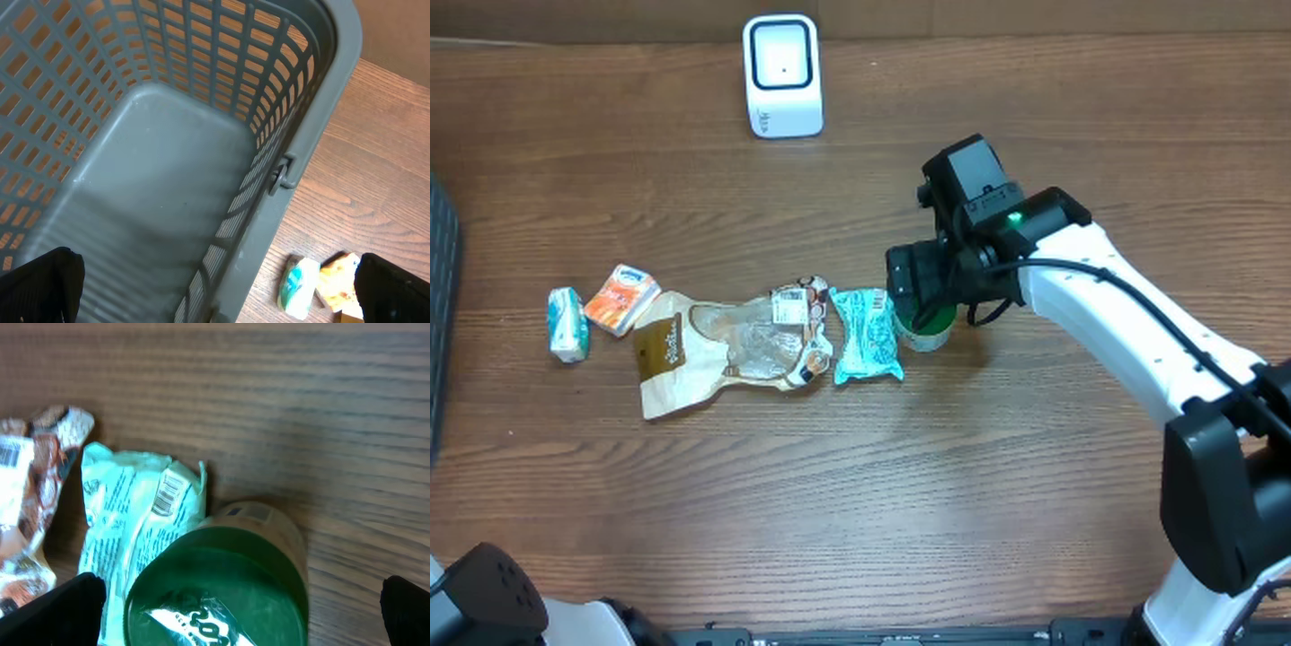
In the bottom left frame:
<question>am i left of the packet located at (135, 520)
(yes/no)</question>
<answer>no</answer>
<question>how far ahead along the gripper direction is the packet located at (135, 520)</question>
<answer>about 2.6 in</answer>
